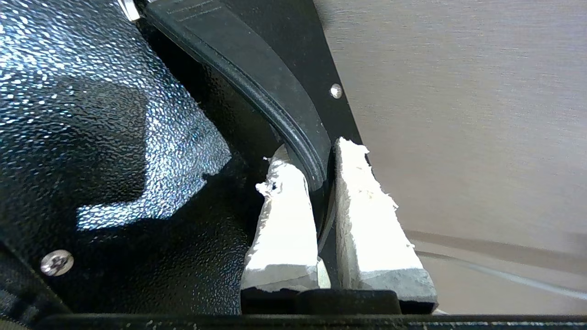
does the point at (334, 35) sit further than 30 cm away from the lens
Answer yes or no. no
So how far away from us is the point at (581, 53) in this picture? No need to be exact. about 15 cm
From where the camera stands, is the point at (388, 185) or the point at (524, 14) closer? the point at (524, 14)
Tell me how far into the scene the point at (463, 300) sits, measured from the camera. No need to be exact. about 44 cm
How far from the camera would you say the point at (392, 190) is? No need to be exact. about 33 cm
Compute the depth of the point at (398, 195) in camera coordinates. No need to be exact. about 33 cm
